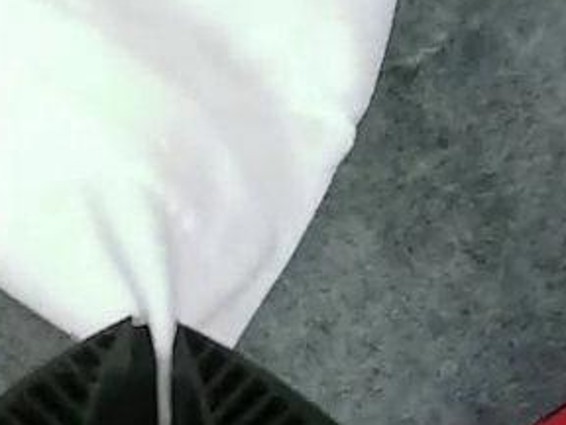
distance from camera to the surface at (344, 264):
0.27 m
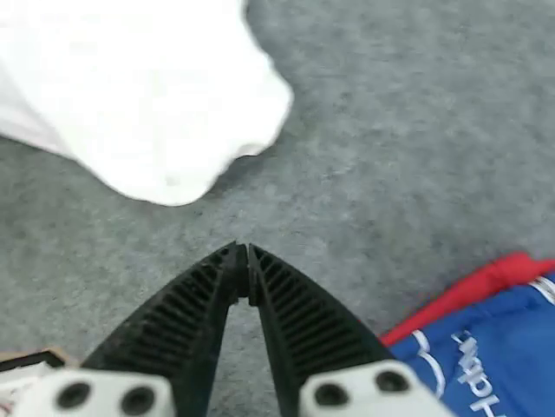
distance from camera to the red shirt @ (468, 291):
0.28 m
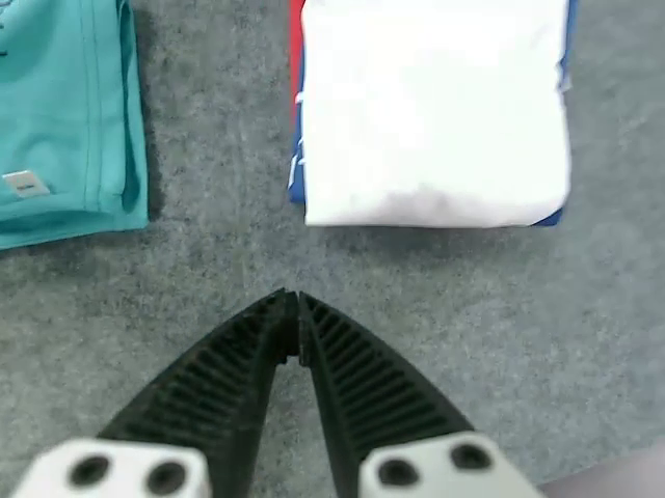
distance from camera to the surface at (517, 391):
0.34 m
